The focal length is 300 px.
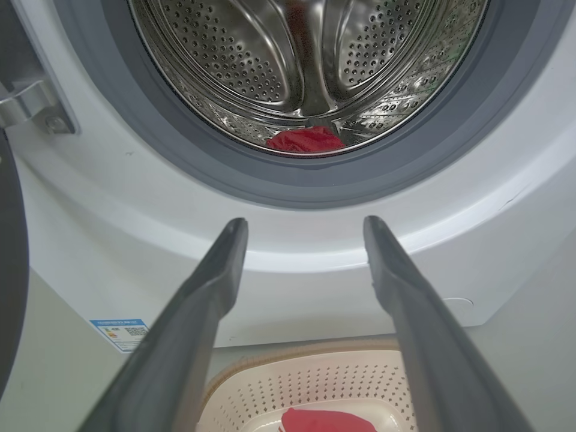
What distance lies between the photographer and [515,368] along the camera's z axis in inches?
17.98

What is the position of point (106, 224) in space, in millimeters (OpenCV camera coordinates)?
(-164, 8, 279)

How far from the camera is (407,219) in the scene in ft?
1.03

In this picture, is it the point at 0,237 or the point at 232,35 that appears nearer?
the point at 0,237

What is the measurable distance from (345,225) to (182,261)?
0.18m

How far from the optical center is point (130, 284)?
0.35 meters

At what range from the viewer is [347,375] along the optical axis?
39.4 cm

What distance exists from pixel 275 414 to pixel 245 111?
0.54 meters

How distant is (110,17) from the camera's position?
191 mm

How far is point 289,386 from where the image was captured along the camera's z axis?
398 mm

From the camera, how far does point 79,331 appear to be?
1.729ft

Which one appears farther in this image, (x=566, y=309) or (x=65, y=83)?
(x=566, y=309)

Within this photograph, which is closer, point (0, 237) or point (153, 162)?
point (0, 237)

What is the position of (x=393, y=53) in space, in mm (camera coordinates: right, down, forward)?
(205, -319, 553)

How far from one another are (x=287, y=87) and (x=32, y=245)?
47.6 centimetres

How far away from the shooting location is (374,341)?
355 mm

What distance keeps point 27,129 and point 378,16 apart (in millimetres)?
545
